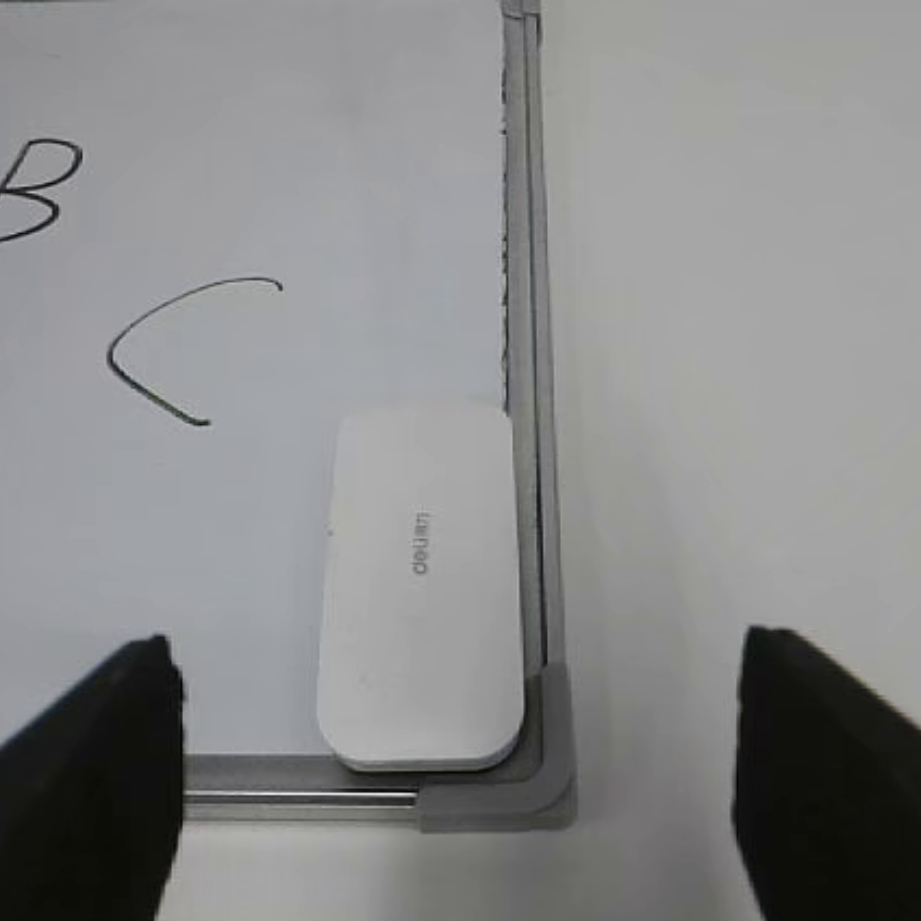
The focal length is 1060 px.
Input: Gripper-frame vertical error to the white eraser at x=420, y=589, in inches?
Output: 4 in down
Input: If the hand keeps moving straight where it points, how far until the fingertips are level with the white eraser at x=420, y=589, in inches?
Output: 8 in
